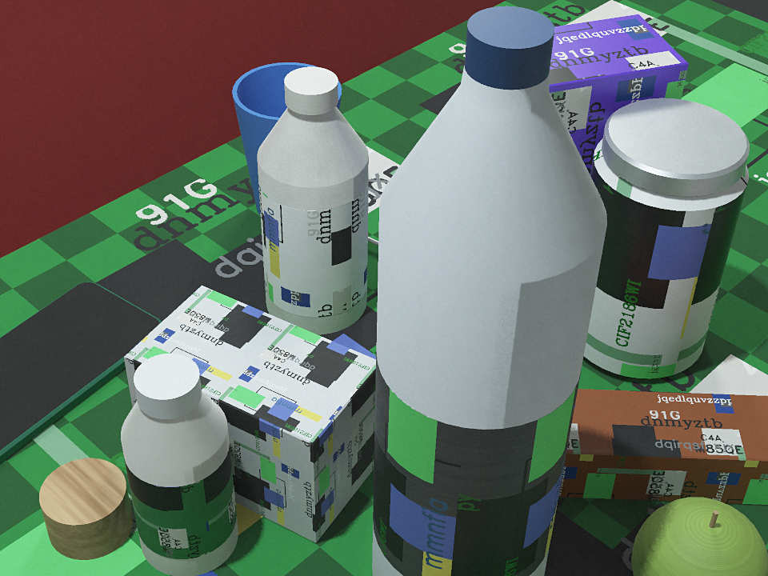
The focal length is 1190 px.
**how far between the box at pixel (277, 406) and the bottle at pixel (482, 317)**
18.3 centimeters

**What depth does the camera see the point at (382, 176) at?**
87.2 centimeters

**If I'm looking through this camera, how far away is the bottle at pixel (482, 317)?**
43.7 centimeters

